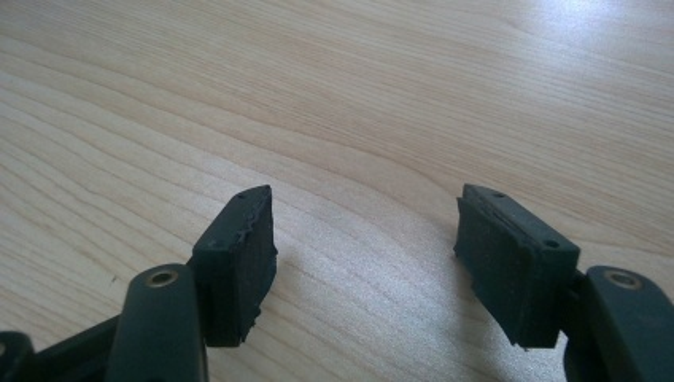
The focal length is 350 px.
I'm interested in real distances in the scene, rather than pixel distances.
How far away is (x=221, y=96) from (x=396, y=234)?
0.336 ft

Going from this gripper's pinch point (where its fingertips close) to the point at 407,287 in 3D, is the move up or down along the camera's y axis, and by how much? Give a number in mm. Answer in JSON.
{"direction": "down", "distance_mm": 21}

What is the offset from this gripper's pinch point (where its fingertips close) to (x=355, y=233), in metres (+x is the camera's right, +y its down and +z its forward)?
(-0.002, 0.006, 0.005)

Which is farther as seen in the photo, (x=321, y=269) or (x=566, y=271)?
(x=321, y=269)

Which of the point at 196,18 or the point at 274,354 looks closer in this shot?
the point at 274,354

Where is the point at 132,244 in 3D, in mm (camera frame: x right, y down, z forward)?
(-72, 19, 122)

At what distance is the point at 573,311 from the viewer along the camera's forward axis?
66 mm

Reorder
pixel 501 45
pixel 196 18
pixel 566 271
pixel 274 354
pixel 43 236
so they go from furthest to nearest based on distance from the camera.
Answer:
pixel 196 18 > pixel 501 45 > pixel 43 236 > pixel 274 354 > pixel 566 271

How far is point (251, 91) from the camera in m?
0.158

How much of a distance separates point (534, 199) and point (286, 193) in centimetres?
8.7

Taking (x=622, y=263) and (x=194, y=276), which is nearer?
(x=194, y=276)

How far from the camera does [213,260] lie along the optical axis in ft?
0.217

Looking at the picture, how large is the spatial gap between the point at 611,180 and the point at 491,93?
5.5cm

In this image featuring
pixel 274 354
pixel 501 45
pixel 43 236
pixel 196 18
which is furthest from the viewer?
pixel 196 18

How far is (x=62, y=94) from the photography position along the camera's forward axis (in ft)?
0.555

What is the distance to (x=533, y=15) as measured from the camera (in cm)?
17.1

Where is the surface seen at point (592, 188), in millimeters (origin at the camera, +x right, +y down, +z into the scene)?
(88, -1, 118)

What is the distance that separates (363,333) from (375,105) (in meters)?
0.091

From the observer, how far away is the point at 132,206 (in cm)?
13.0

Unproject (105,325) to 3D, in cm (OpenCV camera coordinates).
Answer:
(-4.2, 2.4, 6.2)

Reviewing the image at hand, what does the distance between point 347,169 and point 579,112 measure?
96 millimetres

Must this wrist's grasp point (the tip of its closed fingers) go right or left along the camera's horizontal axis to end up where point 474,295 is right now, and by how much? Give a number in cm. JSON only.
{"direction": "right", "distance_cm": 3.2}

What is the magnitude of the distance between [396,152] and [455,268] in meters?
0.049

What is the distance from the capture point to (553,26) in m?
0.165

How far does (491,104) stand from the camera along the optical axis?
0.142 metres

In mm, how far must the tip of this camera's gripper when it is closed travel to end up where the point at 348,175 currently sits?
23

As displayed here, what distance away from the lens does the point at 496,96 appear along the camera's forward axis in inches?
5.68
